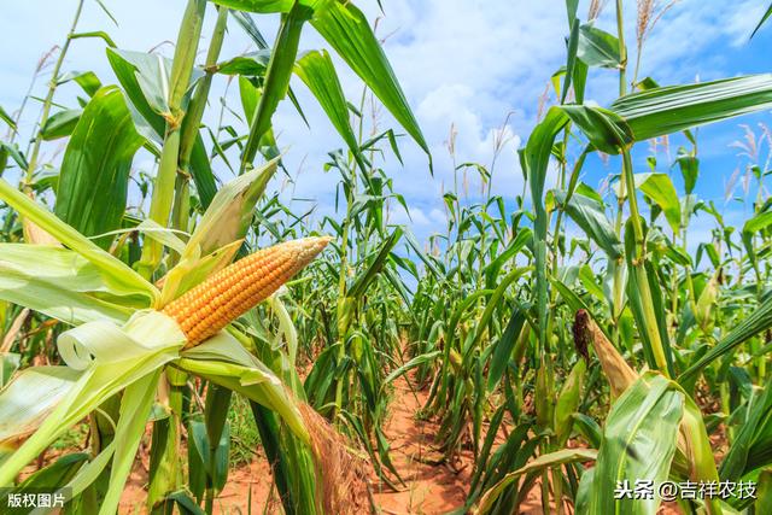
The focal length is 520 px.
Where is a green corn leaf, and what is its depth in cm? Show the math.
Location: (98, 167)
Edges: (86, 235), (112, 86)
Apparent span = sqrt((112 - 86)^2 + (235 - 86)^2) = 151 px
Physical span ≈ 18.2 cm
Depth = focal length * physical span / apparent span = 520 * 18.2 / 151 = 62.7 cm
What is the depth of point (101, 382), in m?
0.439
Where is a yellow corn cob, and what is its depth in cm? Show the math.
Location: (240, 287)
Edges: (180, 325), (327, 236)
Apparent span = sqrt((327 - 180)^2 + (325 - 236)^2) = 172 px
Physical span ≈ 16.6 cm
Depth = focal length * physical span / apparent span = 520 * 16.6 / 172 = 50.2 cm
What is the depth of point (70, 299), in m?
0.500
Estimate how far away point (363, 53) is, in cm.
54.6
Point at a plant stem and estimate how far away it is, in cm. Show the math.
Location: (642, 269)
Edges: (625, 148), (666, 375)
Apparent span = sqrt((666 - 625)^2 + (375 - 148)^2) = 231 px
Physical span ≈ 28.9 cm
Depth = focal length * physical span / apparent span = 520 * 28.9 / 231 = 65.1 cm
